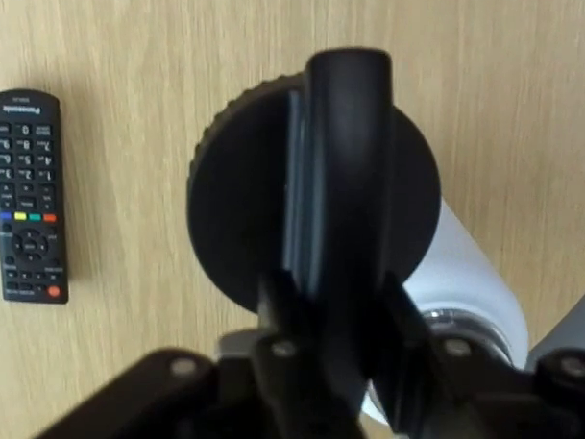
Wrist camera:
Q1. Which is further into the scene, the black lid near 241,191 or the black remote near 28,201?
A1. The black remote.

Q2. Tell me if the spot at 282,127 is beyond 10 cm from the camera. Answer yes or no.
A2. Yes.

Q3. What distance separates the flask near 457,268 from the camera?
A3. Around 34.9 cm.

